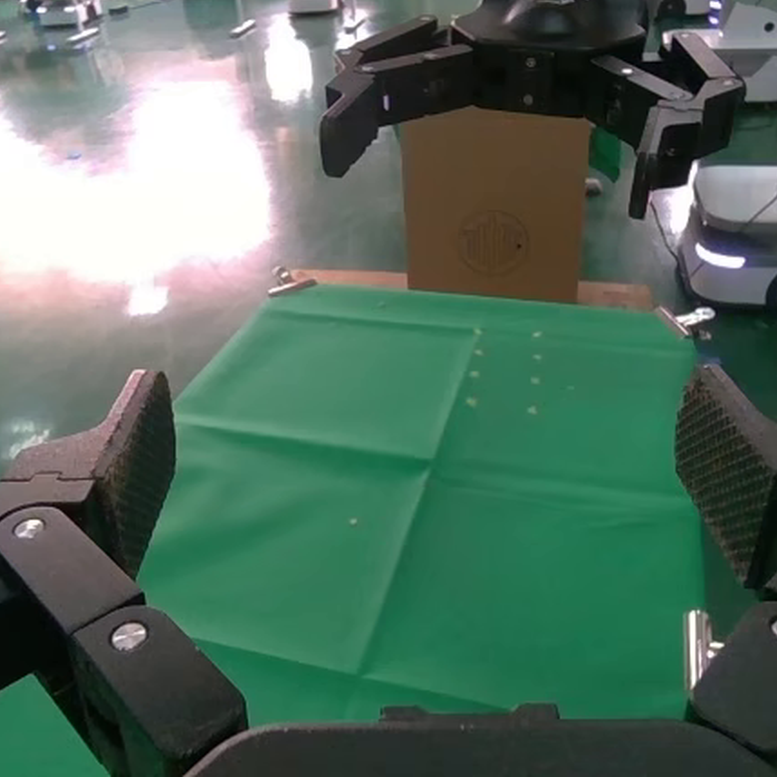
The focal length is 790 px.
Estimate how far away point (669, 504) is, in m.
0.755
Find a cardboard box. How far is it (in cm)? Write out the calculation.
Position in the image: (497, 171)
Opposite edges: (403, 197), (582, 209)
Apparent size = √((582 − 403)² + (209 − 197)²) = 179 px
Physical size ≈ 38.5 cm
Distance from the camera = focal length × physical size / apparent size = 790 × 38.5 / 179 = 169.9 cm
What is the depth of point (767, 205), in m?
2.118
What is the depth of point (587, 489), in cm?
78.4
